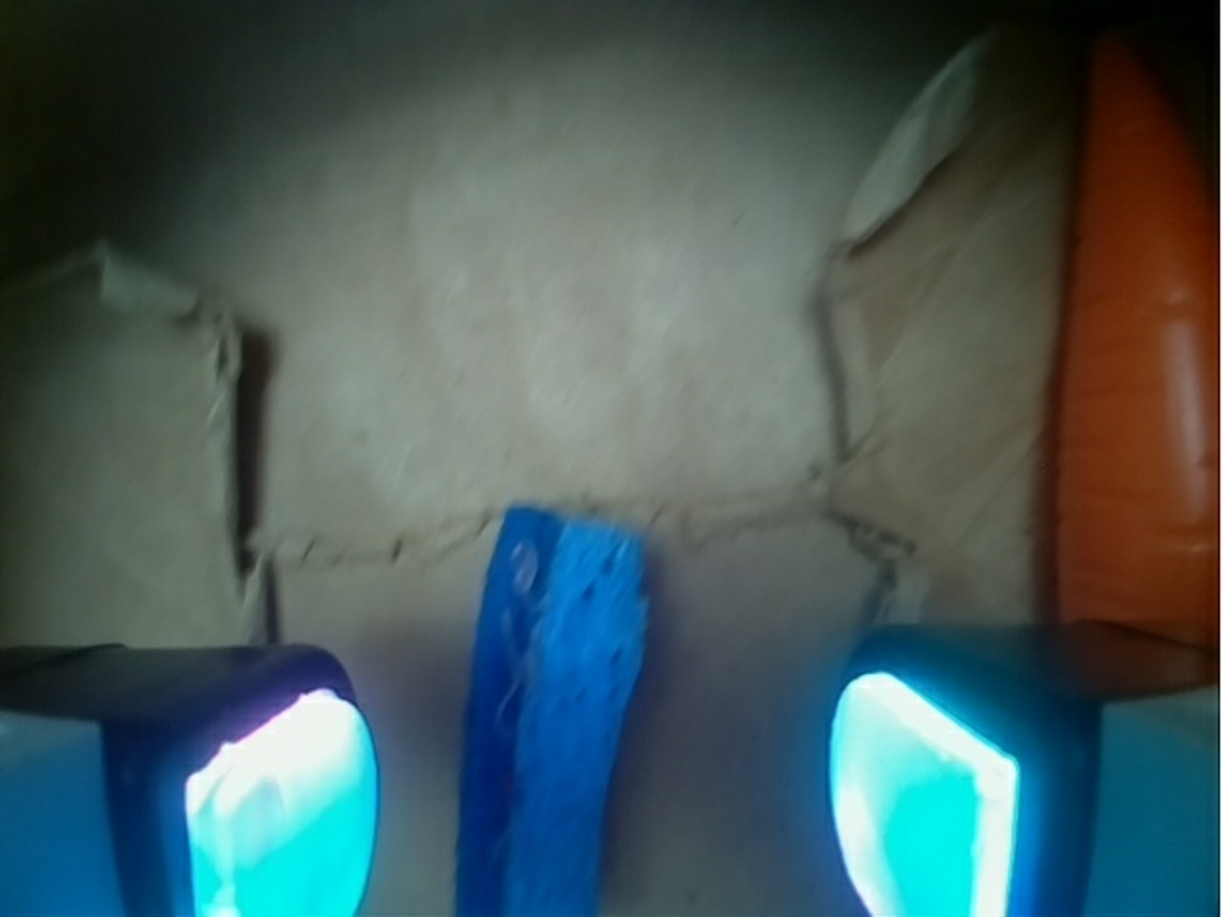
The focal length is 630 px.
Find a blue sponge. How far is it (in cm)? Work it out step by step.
Pixel: (562, 616)
Edges: (468, 707), (618, 732)
Size in the image = √((618 − 468)² + (732 − 707)²) = 152 px
Physical size ≈ 2.0 cm
Depth = focal length × physical size / size in the image = 630 × 2.0 / 152 = 8.3 cm
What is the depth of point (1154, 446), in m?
0.076
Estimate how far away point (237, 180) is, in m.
0.108
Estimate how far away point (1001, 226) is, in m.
0.090
